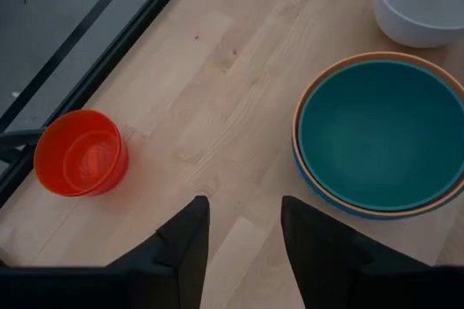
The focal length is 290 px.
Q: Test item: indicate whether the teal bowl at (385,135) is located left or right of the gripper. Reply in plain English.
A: To center on the teal bowl at (385,135), the arm must translate right.
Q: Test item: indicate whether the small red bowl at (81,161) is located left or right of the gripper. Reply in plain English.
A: To center on the small red bowl at (81,161), the arm must translate left.
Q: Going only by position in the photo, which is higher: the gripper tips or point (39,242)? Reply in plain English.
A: The gripper tips are higher in the photo.
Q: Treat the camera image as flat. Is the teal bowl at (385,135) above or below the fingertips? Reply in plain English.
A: The teal bowl at (385,135) appears above the fingertips in the camera image.
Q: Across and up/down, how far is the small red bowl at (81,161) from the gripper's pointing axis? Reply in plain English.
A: The in-plane displacement from the gripper axis to the small red bowl at (81,161) amounts to 21.8 cm to the left and 8.6 cm down.
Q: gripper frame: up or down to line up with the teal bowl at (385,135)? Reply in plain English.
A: For pointing at the teal bowl at (385,135), the required vertical shift in the gripper frame is down.
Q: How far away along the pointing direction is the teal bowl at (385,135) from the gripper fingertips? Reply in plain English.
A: The gripper's remaining advance to be level with the teal bowl at (385,135) is 22.3 cm.
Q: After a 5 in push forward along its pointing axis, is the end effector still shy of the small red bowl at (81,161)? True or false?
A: true
